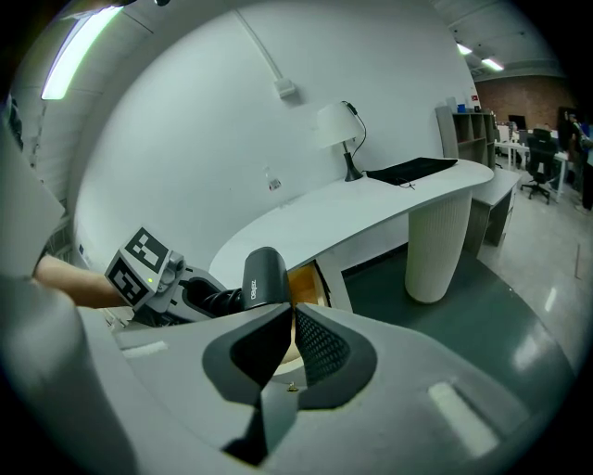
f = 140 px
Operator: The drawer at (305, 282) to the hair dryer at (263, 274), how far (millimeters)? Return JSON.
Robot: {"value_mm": 356}
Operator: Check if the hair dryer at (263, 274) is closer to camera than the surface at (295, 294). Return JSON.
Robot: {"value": true}
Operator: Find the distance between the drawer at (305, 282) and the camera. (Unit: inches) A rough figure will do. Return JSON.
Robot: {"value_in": 20}
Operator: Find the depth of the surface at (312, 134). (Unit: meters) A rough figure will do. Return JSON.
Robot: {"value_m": 0.64}
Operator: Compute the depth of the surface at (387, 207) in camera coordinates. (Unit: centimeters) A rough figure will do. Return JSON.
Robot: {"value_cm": 33}
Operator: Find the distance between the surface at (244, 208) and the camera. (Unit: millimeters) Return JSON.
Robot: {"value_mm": 803}
